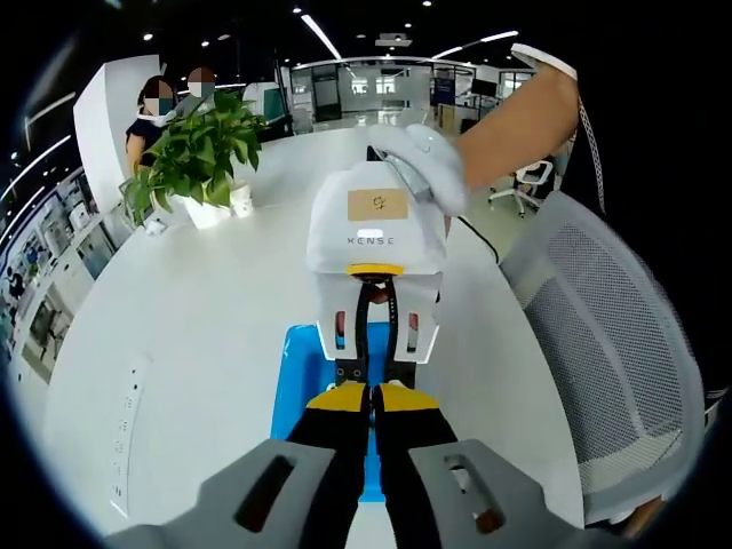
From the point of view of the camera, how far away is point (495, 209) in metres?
1.91

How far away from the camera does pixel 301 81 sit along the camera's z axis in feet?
13.21

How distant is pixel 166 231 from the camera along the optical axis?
1.827ft

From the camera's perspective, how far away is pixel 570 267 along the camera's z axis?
0.25 metres

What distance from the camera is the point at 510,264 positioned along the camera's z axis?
1.130 feet

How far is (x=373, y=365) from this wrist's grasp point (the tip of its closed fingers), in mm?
141

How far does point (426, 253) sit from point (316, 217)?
52 mm

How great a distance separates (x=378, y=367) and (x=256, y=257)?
30.1 centimetres

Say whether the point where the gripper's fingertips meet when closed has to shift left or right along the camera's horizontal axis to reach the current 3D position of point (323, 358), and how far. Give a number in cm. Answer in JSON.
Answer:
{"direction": "left", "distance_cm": 5.6}

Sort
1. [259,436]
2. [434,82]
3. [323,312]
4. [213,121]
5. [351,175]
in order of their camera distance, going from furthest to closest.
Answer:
1. [434,82]
2. [213,121]
3. [259,436]
4. [323,312]
5. [351,175]

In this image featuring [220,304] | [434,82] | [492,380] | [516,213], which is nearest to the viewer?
[492,380]

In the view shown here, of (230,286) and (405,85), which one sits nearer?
(230,286)

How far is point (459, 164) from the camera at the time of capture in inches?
3.71

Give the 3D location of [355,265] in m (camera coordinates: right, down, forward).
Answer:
(-0.006, -0.004, 0.105)

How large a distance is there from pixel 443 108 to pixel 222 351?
17.975ft

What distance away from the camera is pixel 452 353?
0.841ft

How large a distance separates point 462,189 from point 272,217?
1.658 feet

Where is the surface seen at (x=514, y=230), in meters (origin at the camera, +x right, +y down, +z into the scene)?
(1.170, -0.352, 1.663)

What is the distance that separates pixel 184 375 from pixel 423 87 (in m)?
5.90

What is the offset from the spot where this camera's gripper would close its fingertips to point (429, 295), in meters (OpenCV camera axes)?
(0.037, -0.044, 0.040)

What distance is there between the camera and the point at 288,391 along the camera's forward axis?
198mm

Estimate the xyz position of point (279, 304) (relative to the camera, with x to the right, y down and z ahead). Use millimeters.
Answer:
(-128, 44, 325)

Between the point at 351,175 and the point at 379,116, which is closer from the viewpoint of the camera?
the point at 351,175

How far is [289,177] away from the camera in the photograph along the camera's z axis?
71.3 cm

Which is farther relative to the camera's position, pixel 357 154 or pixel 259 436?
pixel 357 154

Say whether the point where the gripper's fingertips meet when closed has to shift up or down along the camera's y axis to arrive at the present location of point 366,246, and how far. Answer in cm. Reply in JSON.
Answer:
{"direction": "up", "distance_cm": 7.0}

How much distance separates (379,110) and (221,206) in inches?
210.74
